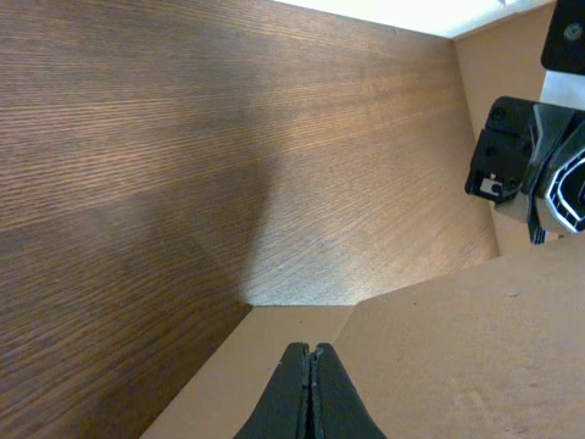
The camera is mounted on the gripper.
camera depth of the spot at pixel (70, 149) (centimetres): 23.2
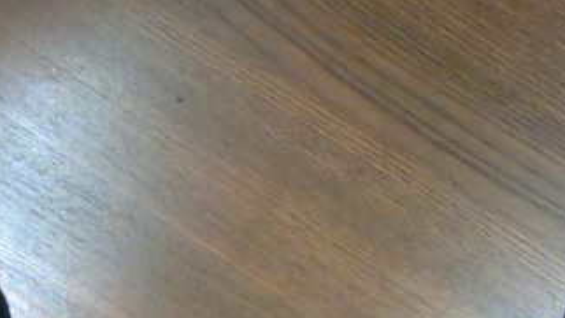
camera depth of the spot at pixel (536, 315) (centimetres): 24.3
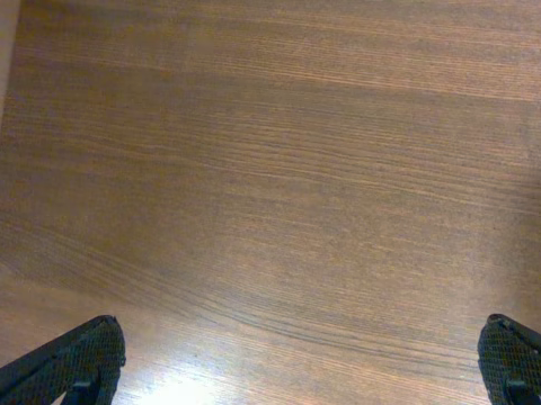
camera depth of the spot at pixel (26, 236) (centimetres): 49.2
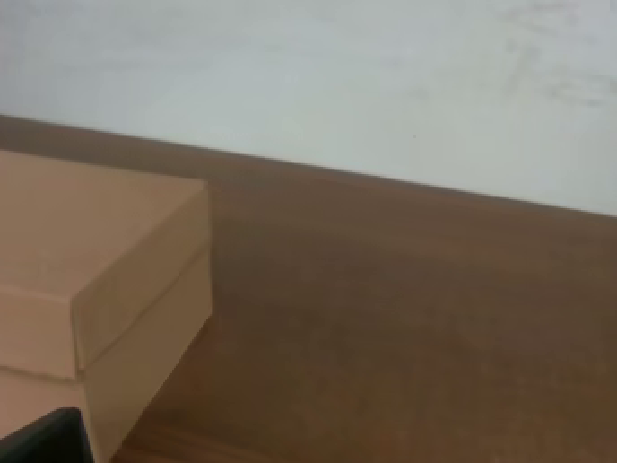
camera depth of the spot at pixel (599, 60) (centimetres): 52.2
